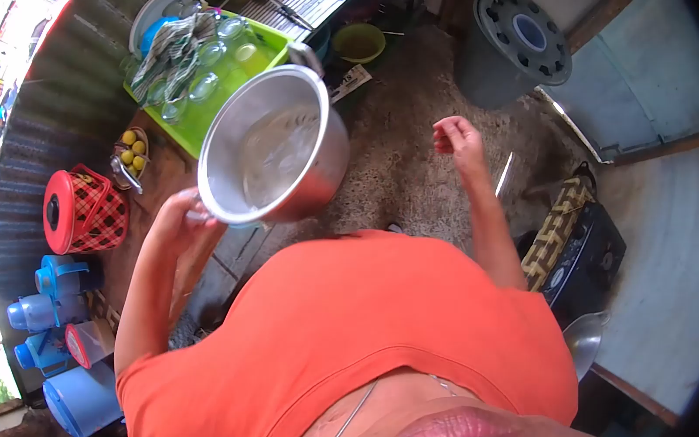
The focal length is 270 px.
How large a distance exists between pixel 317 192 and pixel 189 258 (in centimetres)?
44.9

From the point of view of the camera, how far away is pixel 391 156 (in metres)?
1.392

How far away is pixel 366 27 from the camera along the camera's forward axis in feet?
3.224

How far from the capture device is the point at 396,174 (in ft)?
4.543

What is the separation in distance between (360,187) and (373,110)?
0.438m

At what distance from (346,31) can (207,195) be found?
3.458 ft

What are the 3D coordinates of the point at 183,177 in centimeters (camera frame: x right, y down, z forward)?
(-40.4, -9.8, 56.2)

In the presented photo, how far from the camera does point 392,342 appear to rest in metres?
0.186

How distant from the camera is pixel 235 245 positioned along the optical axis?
3.979ft

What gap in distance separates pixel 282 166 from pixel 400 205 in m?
1.019

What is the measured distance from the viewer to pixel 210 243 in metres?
0.600

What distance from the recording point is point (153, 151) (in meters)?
0.583

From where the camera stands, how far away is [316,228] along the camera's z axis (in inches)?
55.66

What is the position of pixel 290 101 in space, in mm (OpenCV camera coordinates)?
(-105, -211, 445)

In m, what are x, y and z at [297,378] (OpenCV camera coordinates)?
(-0.033, 0.108, 0.155)

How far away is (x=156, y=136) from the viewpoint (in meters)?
0.575

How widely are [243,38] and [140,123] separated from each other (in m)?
0.408

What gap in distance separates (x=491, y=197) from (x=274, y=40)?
56.2 centimetres
